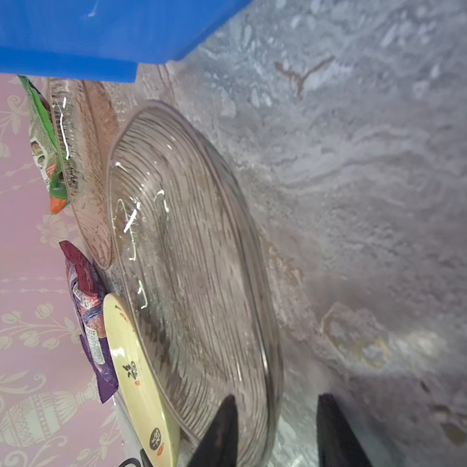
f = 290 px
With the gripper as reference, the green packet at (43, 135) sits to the left.
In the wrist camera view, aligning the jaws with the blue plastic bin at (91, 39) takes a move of 6 cm to the left and 10 cm up.
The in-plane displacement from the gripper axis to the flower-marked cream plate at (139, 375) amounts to 14 cm to the left and 16 cm down.
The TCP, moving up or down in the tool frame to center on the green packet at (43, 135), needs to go 5 cm up.
